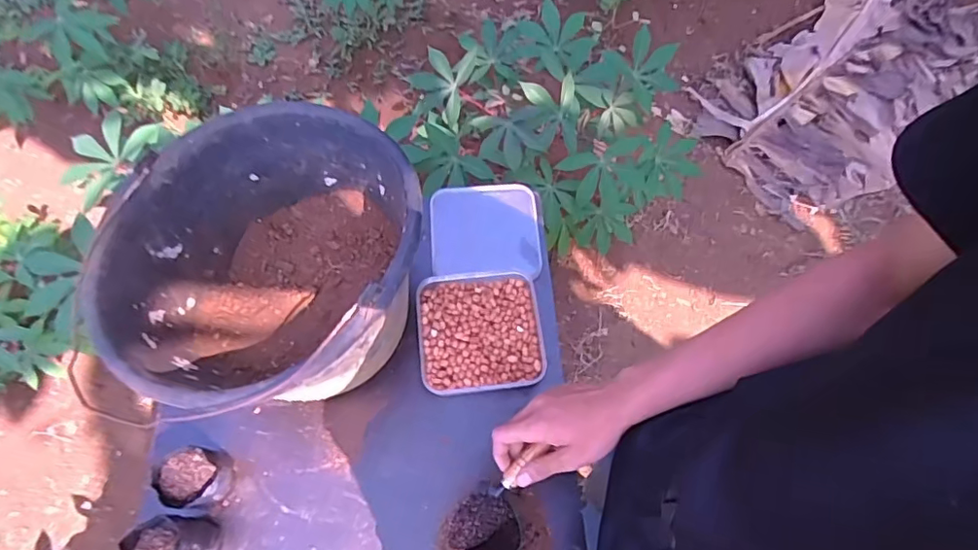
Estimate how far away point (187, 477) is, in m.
0.57
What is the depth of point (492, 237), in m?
0.74
